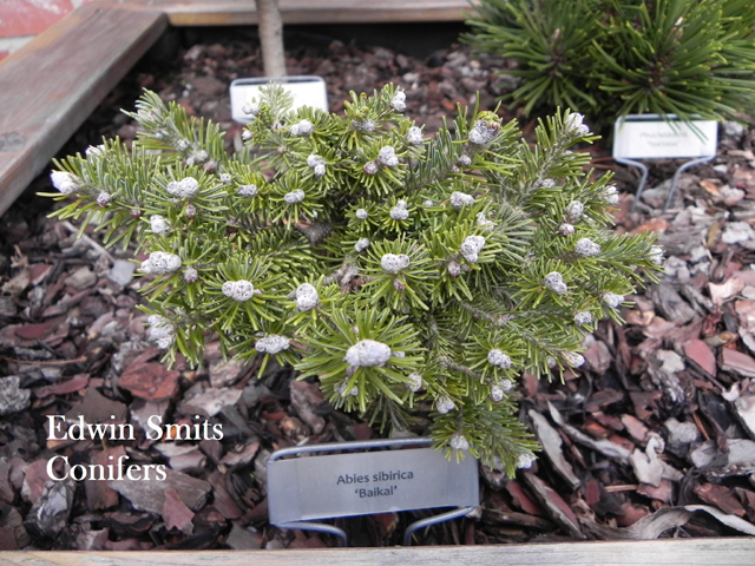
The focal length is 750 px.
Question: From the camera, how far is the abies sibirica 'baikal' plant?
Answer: 0.321 m

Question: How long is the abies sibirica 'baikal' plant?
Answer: 0.242 m

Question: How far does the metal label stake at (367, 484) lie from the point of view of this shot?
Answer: 0.364 m

